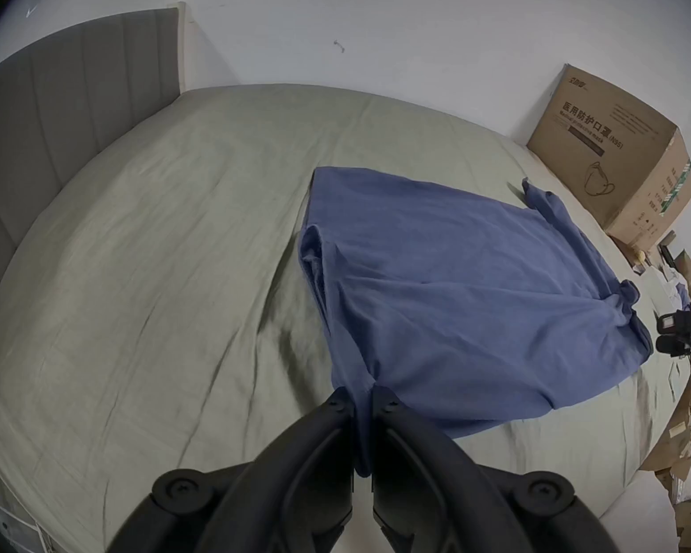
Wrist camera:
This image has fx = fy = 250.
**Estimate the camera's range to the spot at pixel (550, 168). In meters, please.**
0.763 meters

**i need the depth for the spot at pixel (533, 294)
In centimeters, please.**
25.1 centimeters

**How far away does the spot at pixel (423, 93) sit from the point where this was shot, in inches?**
30.4 inches

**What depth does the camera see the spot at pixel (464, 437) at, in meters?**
0.160 meters

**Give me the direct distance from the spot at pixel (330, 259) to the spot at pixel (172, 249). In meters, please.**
0.169 meters

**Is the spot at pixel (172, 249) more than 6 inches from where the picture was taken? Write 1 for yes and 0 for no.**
1

